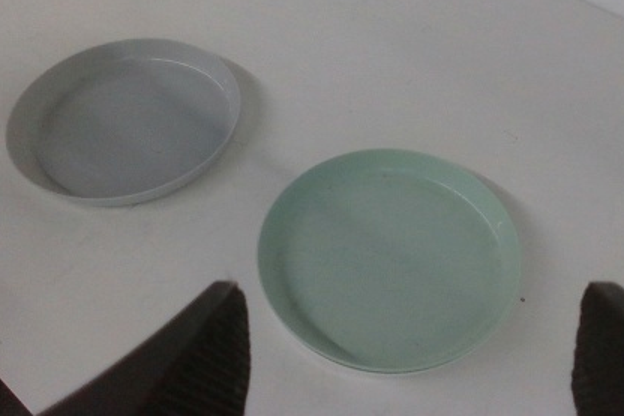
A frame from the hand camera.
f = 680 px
What's the pale mint green bowl located at column 389, row 254's width in inches?
7.3 inches
Any idea how far the grey bowl located at column 126, row 119 is from the pale mint green bowl located at column 389, row 254 in inches?
10.2 inches
camera to the grey bowl located at column 126, row 119 distance pls
I need it in inches.
22.8 inches
